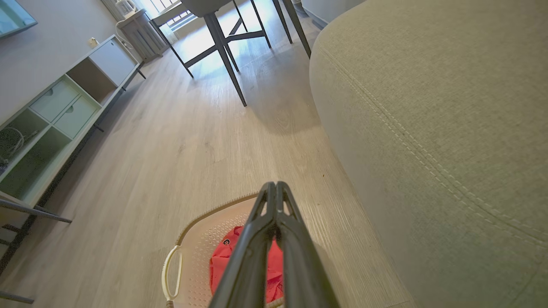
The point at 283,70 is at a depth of forty-six inches.
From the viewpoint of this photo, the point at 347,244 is eighteen inches away.
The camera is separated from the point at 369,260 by seventeen inches.
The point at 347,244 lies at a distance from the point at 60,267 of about forty-eight inches.
